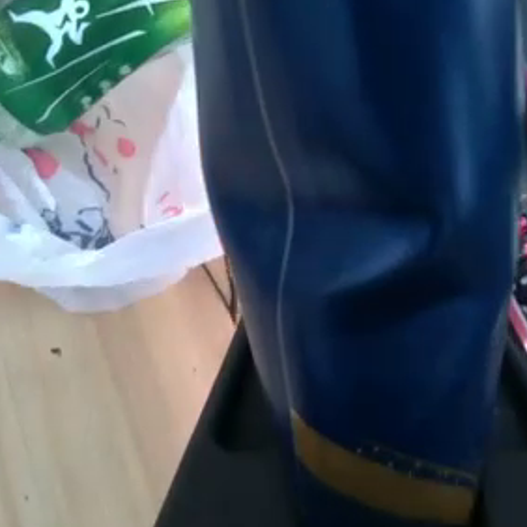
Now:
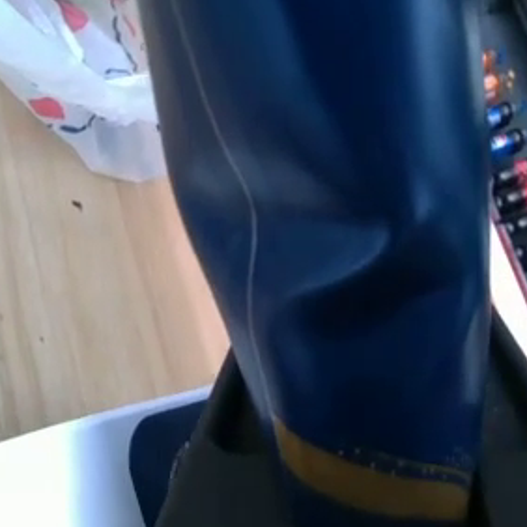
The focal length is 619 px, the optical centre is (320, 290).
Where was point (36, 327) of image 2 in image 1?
[20, 488]
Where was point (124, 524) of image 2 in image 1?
out of view
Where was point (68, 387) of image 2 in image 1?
out of view
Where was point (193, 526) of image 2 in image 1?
on the gripper
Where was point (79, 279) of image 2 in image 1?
[60, 426]
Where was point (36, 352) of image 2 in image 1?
[21, 512]
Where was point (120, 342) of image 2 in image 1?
[103, 478]
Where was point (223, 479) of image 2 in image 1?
on the gripper
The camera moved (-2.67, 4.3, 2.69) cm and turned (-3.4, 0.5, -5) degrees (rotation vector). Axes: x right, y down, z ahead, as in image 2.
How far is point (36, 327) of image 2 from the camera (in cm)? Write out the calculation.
Same point in image 1: (20, 488)
Lens distortion: small
Without the rotation = (20, 488) rotated by (3.4, -0.5, 5) degrees = (4, 422)
Parallax in y = 422 - 327 = 95 px
Pixels from centre = 422 - 290 = 132 px
Depth = (focal length * move down - pixels from centre * move ahead) / parallax = (619 * 4.3 - 132 * 2.69) / 95 = (2661.7 - 355.08) / 95 = 2306.62 / 95 = 24.3 cm
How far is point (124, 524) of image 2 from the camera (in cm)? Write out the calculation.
Same point in image 1: out of view, so can't triangulate
Depth by eye: about 13.3 cm
